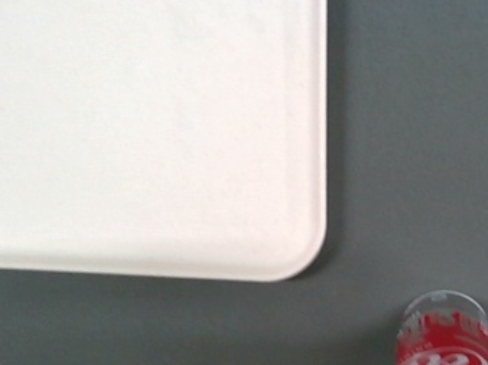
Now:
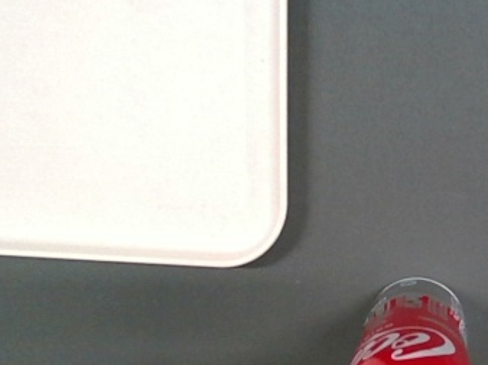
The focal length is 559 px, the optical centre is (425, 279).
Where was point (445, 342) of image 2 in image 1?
[482, 363]
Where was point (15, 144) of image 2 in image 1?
[67, 166]
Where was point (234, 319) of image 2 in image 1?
[274, 328]
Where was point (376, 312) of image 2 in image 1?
[410, 326]
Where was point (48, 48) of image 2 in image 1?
[98, 74]
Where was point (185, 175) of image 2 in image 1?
[228, 193]
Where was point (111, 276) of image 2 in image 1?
[158, 288]
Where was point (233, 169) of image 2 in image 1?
[273, 188]
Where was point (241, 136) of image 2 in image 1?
[281, 157]
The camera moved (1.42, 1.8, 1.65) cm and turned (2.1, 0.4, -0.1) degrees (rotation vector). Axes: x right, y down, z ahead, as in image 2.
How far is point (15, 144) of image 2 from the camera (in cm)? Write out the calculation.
In image 1: (67, 166)
Lens distortion: too large to triangulate
Estimated depth ≈ 27.5 cm
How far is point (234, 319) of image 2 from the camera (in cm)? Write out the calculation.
In image 1: (274, 328)
Lens distortion: small
Corrected for the turn = (274, 328) rotated by (-2.1, -0.4, 0.1) degrees = (269, 349)
Shift in x = 269 - 234 = 35 px
Pixels from centre = 269 - 425 = -156 px
Depth = (focal length · move right - pixels from centre · move ahead) / shift = (559 · 1.42 - (-156) · 1.65) / 35 = (793.78 - (-257.4)) / 35 = 1051.18 / 35 = 30.0 cm
